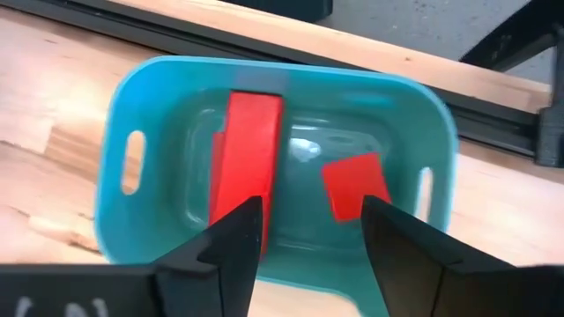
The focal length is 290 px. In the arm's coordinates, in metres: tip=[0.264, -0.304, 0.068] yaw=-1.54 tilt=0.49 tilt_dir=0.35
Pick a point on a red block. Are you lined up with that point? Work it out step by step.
Red block: at (353, 175)
Where the gripper would land: (319, 202)
Offset right in the image: about 0.019 m
Offset up in the image: about 0.015 m
Image right, in the arm's axes = (cos(yaw), sin(yaw)) = (cos(-1.54), sin(-1.54)) = (0.031, -1.000)
Image up, in the arm's axes = (-sin(yaw), cos(yaw)) = (1.000, 0.031)
Move = offset right * image right + offset up * image up = 0.019 * (0.031, -1.000) + 0.015 * (1.000, 0.031) = (0.016, -0.019) m
New position = tip + move = (0.264, -0.304) + (0.016, -0.019) = (0.280, -0.323) m
Length of the move = sqrt(0.016^2 + (-0.019)^2) = 0.025 m
Lined up (within 0.02 m)? 0.025 >= 0.02, so no
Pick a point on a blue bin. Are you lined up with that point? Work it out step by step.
Blue bin: at (359, 113)
Where the gripper would land: (319, 202)
Offset right in the image: about 0.024 m
Offset up in the image: about 0.051 m
Image right, in the arm's axes = (cos(yaw), sin(yaw)) = (cos(-1.54), sin(-1.54)) = (0.031, -1.000)
Image up, in the arm's axes = (-sin(yaw), cos(yaw)) = (1.000, 0.031)
Move = offset right * image right + offset up * image up = 0.024 * (0.031, -1.000) + 0.051 * (1.000, 0.031) = (0.052, -0.022) m
New position = tip + move = (0.264, -0.304) + (0.052, -0.022) = (0.316, -0.326) m
Length of the move = sqrt(0.052^2 + (-0.022)^2) = 0.056 m
Lined up (within 0.02 m)? 0.056 >= 0.02, so no
